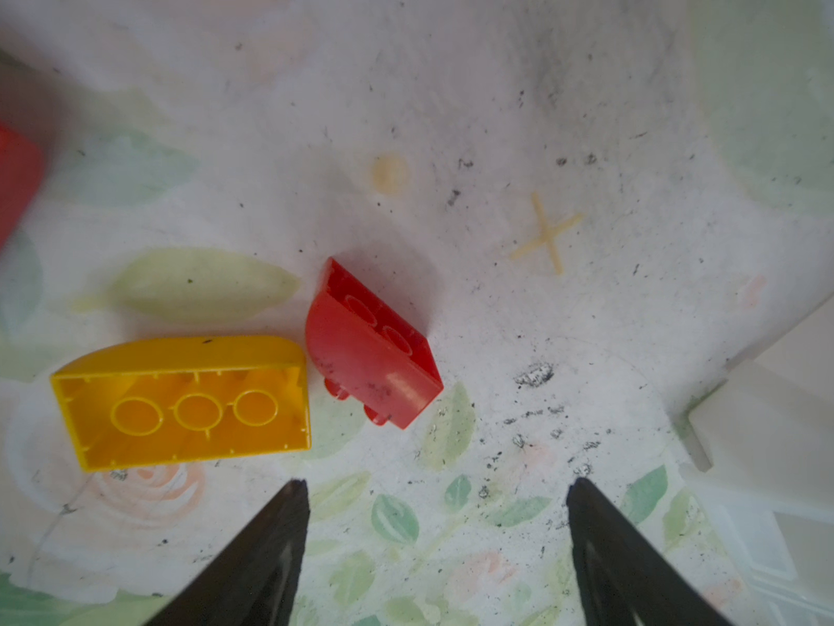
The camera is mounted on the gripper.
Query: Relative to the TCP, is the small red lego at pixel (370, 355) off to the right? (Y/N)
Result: N
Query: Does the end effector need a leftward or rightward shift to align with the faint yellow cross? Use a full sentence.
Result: Relative to the gripper, the faint yellow cross is on the right.
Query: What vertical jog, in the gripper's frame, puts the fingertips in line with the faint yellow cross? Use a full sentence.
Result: The vertical component of the faint yellow cross's offset from the gripper axis, in the wrist image, is 50 mm up.
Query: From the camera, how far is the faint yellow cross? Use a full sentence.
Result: The faint yellow cross is at a depth of 134 mm.
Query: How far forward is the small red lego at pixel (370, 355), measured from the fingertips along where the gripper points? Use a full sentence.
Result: Along the tool axis, the small red lego at pixel (370, 355) sits beyond the tool tip by 21 mm.
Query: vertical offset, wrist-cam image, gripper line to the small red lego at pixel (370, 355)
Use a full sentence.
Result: Aligning the fingers with the small red lego at pixel (370, 355), as seen in the wrist camera, takes a vertical move of 30 mm up.
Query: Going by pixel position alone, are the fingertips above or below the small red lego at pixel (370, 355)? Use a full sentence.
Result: In the photo, the fingertips are below the small red lego at pixel (370, 355).
